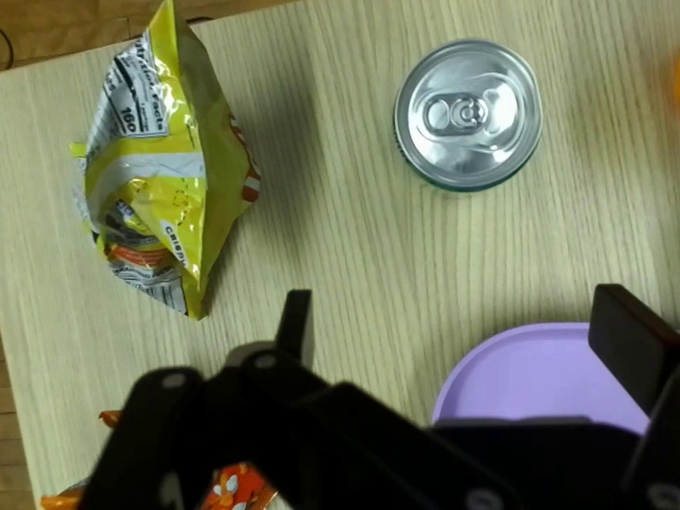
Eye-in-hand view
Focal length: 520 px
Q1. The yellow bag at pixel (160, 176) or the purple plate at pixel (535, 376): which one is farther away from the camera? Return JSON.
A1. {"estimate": "purple plate"}

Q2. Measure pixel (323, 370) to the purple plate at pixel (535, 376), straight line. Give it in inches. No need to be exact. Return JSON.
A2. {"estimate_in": 5}

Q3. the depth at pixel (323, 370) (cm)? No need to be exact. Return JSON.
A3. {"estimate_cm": 31}

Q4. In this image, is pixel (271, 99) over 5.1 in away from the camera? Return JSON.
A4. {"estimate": true}

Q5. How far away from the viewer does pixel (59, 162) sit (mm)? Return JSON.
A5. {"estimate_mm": 332}

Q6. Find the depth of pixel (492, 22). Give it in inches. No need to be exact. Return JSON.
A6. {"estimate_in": 11}

